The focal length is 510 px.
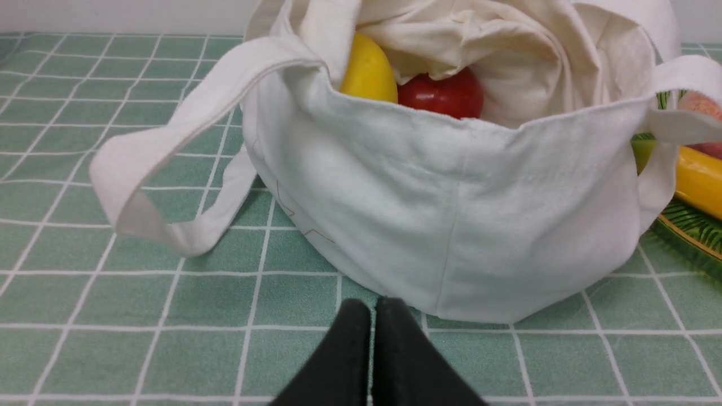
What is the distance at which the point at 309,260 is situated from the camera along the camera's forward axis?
0.989 ft

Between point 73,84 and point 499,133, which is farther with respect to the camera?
point 73,84

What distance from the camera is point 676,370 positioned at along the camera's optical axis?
9.92 inches

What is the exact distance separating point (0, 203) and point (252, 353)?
0.211m

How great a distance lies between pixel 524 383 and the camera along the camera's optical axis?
9.66 inches

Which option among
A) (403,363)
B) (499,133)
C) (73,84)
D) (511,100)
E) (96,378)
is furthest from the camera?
(73,84)

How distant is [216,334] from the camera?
26.3 cm

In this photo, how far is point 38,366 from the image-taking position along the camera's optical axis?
247 millimetres

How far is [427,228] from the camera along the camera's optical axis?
21.5 centimetres

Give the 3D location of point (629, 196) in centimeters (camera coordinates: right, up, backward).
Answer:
(11.9, 0.6, -22.9)

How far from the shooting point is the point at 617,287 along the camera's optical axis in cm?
29.0

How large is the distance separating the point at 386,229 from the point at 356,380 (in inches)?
5.83

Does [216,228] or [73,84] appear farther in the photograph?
[73,84]

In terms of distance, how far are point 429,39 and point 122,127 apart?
0.255m

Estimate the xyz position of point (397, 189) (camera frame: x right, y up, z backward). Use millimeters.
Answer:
(14, 8, -212)

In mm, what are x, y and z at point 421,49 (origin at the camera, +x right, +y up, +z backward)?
(34, 93, -297)

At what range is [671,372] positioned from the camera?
0.825ft

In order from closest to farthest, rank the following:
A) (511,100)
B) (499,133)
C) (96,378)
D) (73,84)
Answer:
(499,133)
(96,378)
(511,100)
(73,84)

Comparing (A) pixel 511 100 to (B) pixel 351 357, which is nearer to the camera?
(B) pixel 351 357

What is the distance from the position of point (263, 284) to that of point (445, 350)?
0.348 ft

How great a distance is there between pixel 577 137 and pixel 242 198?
216mm

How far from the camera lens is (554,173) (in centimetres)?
19.6

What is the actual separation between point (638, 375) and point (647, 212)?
0.081 meters
